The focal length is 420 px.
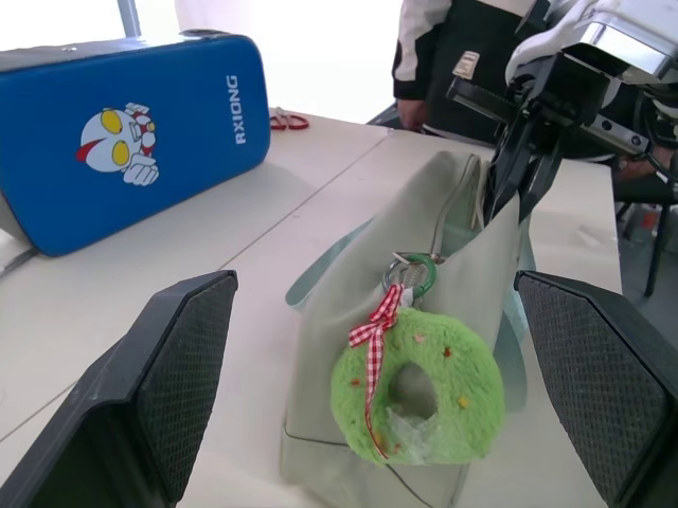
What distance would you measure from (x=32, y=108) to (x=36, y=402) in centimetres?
25.8

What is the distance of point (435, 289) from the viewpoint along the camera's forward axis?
173 mm

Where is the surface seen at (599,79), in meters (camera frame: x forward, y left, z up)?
(0.233, -0.147, 0.099)

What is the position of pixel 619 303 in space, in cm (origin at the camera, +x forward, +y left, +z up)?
(7.5, -5.1, -0.9)

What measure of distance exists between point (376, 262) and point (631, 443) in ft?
0.459

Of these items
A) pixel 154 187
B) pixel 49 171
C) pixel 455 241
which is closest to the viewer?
pixel 455 241

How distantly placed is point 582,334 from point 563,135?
0.221 metres

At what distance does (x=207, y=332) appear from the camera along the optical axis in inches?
3.22

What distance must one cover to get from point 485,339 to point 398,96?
0.811 m

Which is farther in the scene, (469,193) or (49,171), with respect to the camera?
(49,171)

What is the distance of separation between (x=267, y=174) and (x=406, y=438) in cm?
51.8

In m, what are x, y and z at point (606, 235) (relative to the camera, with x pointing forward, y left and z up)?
(0.498, -0.322, 0.024)

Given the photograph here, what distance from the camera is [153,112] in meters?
0.466

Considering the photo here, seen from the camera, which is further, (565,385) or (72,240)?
(72,240)

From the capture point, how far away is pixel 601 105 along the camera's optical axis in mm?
241

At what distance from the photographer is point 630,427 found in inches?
2.48

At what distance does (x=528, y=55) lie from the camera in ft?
0.856

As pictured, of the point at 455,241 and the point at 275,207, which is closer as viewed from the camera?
the point at 455,241

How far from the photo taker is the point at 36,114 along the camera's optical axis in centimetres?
37.5

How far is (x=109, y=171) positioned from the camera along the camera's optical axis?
1.462 feet

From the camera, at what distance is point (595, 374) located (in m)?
0.071

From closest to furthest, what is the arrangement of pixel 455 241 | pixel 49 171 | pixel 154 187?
pixel 455 241 → pixel 49 171 → pixel 154 187

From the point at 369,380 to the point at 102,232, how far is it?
41.4 cm
